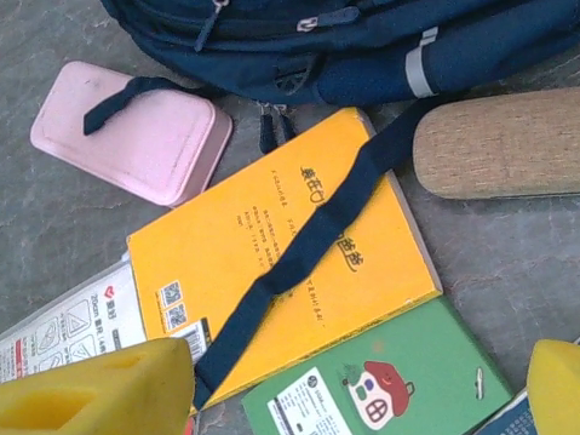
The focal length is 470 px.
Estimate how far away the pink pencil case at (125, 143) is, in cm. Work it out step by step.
Real span ≈ 8.1 cm
Edges: (108, 182), (148, 93)
Span in the image = √((148 − 108)² + (182 − 93)²) = 98 px
Distance = focal length × real span / span in the image = 470 × 8.1 / 98 = 38.8 cm
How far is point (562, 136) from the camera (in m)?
0.256
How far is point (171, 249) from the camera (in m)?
0.350
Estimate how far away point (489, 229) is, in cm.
29.3
